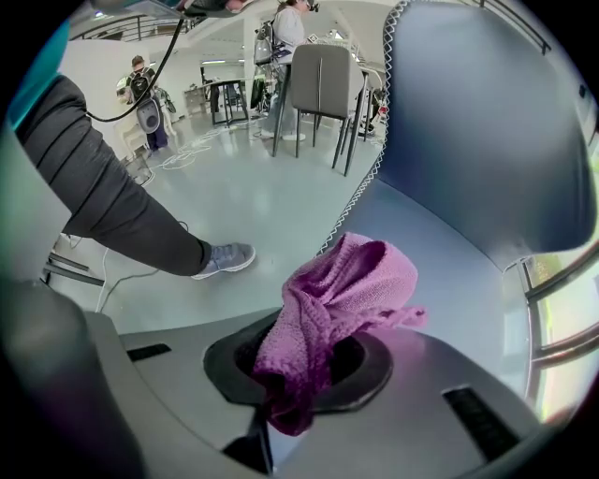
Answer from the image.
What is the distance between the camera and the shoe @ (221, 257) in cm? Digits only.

50.1

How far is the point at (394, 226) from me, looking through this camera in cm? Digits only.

17.4

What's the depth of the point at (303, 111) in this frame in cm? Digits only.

79.2

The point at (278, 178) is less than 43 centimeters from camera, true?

No

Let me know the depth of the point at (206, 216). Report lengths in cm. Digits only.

70.8

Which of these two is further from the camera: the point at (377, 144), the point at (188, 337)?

point at (377, 144)

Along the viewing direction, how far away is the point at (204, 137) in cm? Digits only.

148.2

